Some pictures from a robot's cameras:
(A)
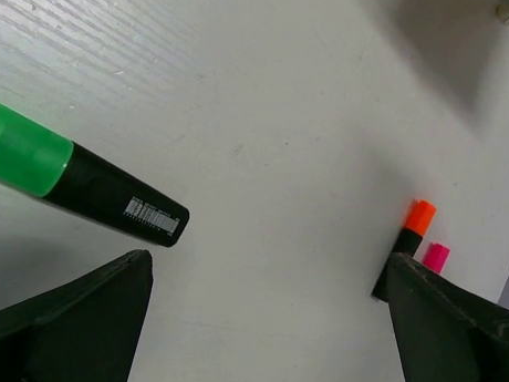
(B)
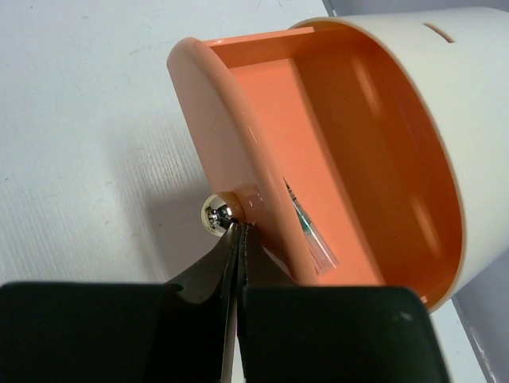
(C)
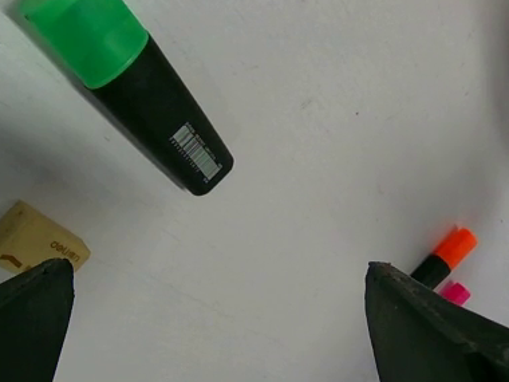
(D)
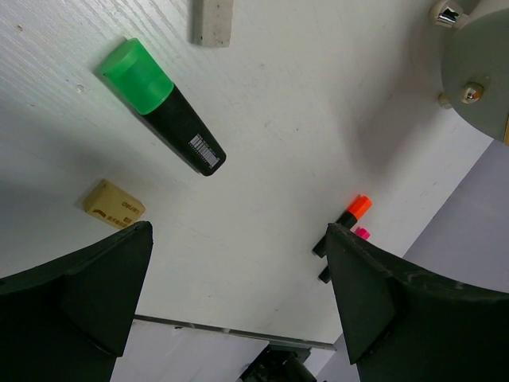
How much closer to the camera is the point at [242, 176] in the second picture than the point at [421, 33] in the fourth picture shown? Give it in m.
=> 0.197 metres
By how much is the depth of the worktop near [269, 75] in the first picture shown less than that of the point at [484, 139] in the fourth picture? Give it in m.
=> 0.441 metres
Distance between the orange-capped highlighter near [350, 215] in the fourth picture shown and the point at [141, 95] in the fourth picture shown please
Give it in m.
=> 0.335 metres
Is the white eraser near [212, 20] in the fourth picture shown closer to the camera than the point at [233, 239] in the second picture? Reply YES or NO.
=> NO
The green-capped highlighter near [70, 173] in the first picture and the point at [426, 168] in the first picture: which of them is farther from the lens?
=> the point at [426, 168] in the first picture
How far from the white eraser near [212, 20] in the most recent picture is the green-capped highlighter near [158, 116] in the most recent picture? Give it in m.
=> 0.064 metres
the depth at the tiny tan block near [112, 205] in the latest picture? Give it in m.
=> 0.198 metres
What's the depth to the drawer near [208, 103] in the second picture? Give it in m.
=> 0.142 metres
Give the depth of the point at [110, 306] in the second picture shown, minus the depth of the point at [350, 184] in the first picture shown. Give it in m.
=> -0.310 metres
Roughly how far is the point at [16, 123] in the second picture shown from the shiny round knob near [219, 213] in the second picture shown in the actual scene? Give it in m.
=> 0.288 metres
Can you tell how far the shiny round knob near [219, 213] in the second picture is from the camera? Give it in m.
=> 0.150 metres
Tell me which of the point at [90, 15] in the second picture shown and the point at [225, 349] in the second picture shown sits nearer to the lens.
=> the point at [225, 349] in the second picture shown
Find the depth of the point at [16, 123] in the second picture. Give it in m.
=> 0.312 metres
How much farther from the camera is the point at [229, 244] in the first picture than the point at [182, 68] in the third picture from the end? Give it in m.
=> 0.123 metres
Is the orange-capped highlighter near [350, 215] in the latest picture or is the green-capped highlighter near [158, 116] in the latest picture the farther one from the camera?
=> the orange-capped highlighter
